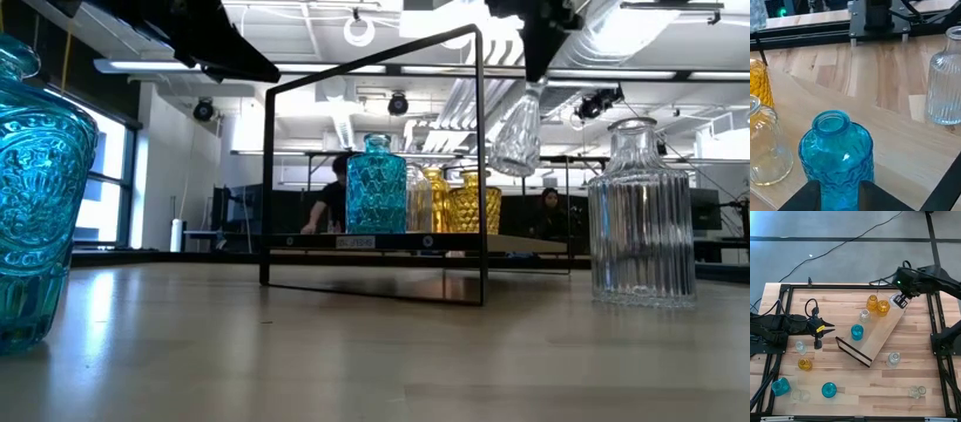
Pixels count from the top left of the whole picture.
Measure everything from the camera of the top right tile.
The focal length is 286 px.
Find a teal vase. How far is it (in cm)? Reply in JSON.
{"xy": [836, 166], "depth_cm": 22.3}
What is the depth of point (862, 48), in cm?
60.1
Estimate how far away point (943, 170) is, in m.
0.302
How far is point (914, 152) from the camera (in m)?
0.325
